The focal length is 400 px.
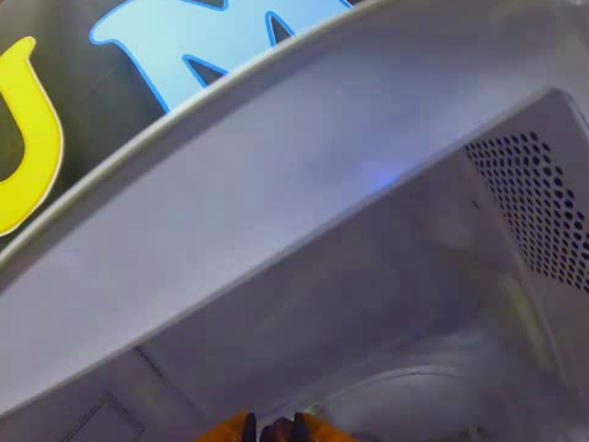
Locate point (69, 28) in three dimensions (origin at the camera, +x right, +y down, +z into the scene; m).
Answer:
(-0.348, -0.364, 0.493)

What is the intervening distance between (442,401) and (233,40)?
514mm

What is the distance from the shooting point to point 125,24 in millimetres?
487

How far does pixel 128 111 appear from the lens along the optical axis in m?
0.487

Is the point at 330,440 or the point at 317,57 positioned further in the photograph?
the point at 330,440

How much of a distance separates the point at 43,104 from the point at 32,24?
20.4 centimetres

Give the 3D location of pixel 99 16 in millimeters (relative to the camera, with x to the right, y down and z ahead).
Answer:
(-295, -375, 490)

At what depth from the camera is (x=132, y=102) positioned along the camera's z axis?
48.6 cm

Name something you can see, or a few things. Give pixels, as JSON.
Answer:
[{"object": "perforated vent", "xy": [538, 216]}, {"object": "round glass turntable", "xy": [447, 410]}]

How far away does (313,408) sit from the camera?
25.7cm

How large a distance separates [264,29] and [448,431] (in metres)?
0.536

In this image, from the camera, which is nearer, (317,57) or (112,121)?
(317,57)

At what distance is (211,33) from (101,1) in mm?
222

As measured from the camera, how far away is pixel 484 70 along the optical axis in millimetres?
60

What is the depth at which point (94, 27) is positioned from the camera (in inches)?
19.30

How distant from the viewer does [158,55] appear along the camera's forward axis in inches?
19.06

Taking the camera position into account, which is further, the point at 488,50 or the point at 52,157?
the point at 52,157

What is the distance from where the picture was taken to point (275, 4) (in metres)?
0.479
